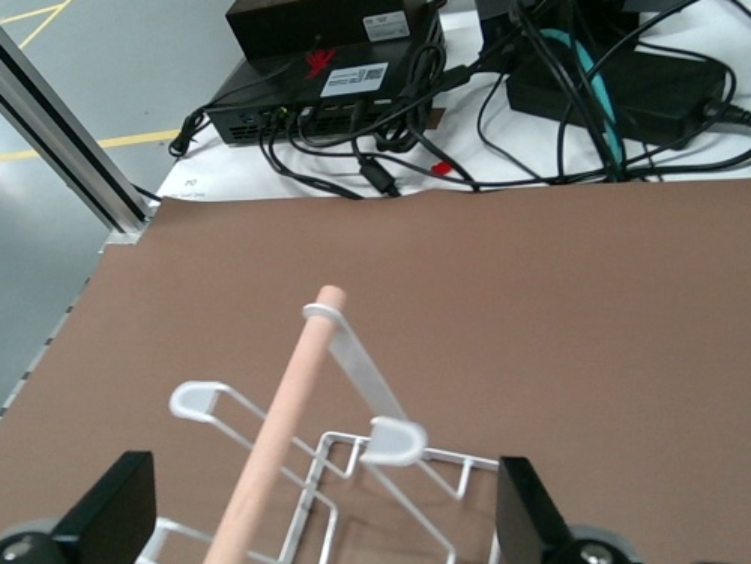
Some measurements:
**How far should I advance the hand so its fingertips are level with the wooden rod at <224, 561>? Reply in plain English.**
Along where the gripper points, the separation between its tips and the wooden rod at <224, 561> is 1.5 inches.

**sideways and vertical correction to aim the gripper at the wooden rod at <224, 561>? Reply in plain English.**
Aiming the tool tip at the wooden rod at <224, 561> without moving forward requires 1.5 inches left and 1.8 inches down.

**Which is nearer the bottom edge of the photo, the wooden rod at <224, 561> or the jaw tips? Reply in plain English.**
The wooden rod at <224, 561> is closer to the bottom edge than the jaw tips.

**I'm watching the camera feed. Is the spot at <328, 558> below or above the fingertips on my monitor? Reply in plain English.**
The spot at <328, 558> appears below the fingertips in the image.

